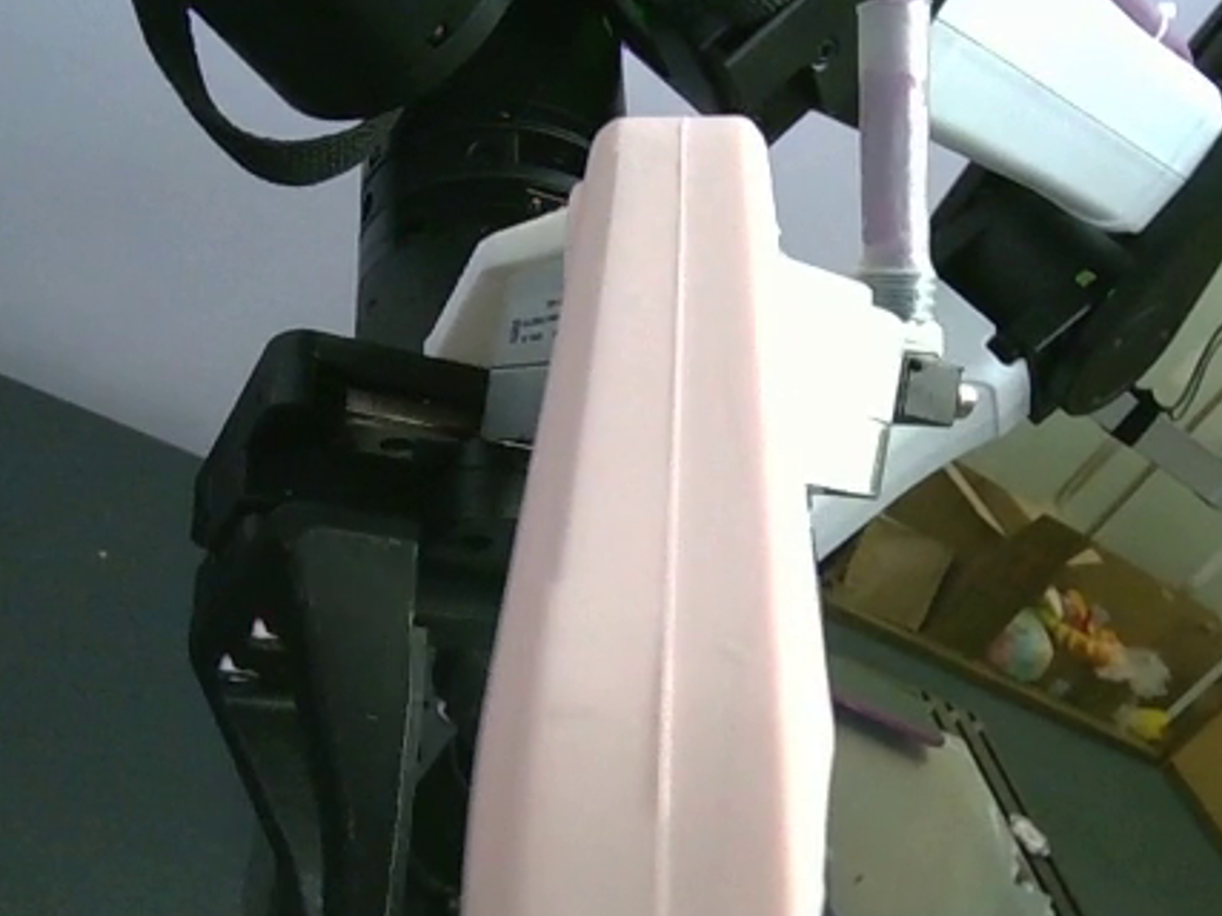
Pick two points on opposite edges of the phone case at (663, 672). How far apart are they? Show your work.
Real size ≈ 2.0 cm
Edge pixels: (489, 670), (824, 675)
Apparent size = √((824 − 489)² + (675 − 670)²) = 335 px
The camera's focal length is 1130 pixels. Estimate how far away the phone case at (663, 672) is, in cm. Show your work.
Distance from the camera = focal length × real size ÷ apparent size = 1130 × 2.0 ÷ 335 = 6.7 cm
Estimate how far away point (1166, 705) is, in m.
3.70
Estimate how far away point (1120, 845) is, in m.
3.09
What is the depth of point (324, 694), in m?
0.16
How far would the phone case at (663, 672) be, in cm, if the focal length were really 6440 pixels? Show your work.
Distance from the camera = focal length × real size ÷ apparent size = 6440 × 2.0 ÷ 335 = 38.4 cm
